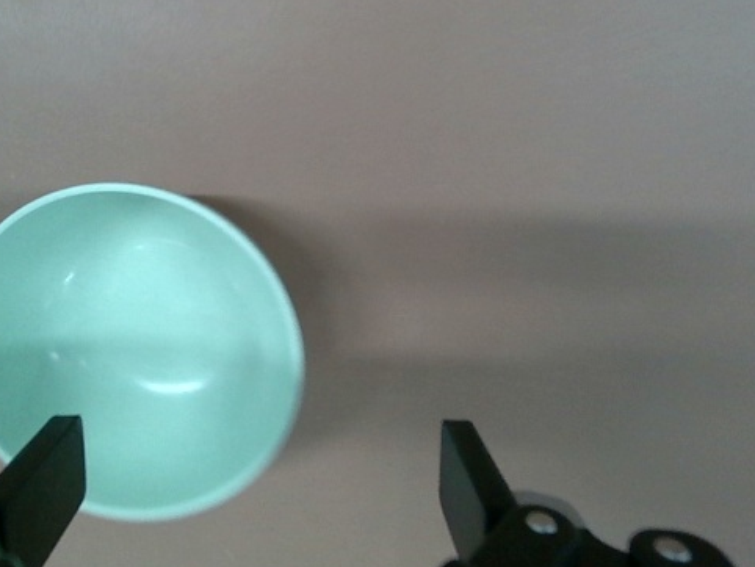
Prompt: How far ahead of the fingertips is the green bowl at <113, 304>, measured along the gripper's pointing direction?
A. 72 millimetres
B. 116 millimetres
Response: B. 116 millimetres

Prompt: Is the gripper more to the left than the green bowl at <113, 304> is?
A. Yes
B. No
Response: B. No

